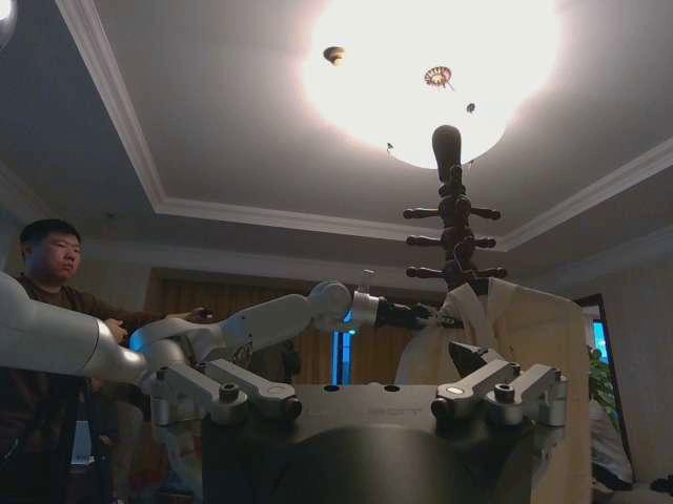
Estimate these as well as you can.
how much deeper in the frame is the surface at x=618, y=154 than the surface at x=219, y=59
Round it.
0.7 metres
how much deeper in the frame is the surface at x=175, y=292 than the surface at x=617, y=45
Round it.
2.9 metres
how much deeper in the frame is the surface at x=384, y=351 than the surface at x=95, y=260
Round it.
1.0 metres
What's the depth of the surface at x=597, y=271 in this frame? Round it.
4.3 metres
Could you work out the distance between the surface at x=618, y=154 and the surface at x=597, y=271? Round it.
2.0 metres
